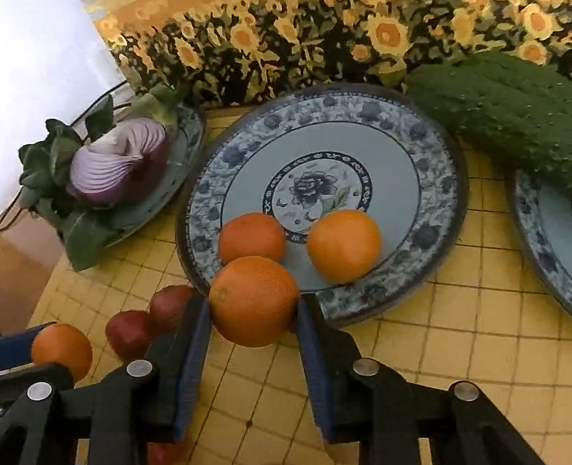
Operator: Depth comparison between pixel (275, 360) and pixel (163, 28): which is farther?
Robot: pixel (163, 28)
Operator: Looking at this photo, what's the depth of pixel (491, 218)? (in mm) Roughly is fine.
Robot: 161 mm
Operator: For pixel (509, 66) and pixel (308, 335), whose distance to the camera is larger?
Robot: pixel (509, 66)
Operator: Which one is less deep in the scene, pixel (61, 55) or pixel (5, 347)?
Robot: pixel (5, 347)
